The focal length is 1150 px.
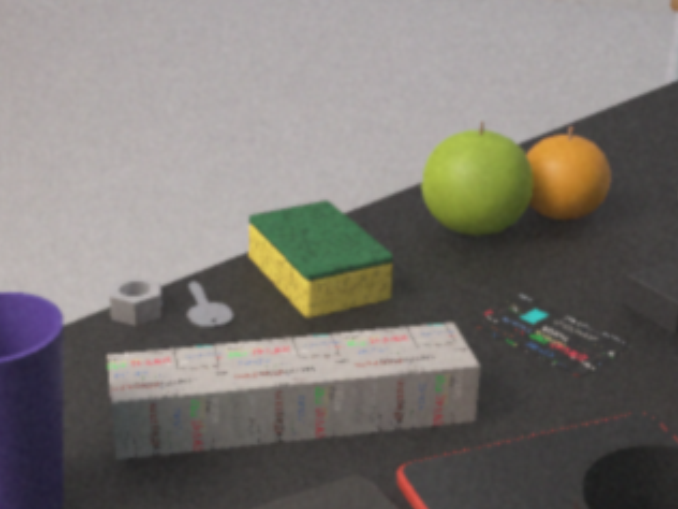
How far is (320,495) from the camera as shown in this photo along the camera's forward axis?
566mm

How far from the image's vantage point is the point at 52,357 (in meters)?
0.516

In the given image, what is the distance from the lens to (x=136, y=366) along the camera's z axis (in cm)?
61.8

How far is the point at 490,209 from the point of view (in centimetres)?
81.7

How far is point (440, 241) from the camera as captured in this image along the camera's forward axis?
84.5cm

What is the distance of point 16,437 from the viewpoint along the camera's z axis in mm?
519

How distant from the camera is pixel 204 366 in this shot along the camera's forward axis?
620 millimetres

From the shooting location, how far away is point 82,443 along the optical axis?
0.617 meters

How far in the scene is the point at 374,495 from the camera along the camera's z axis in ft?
1.862
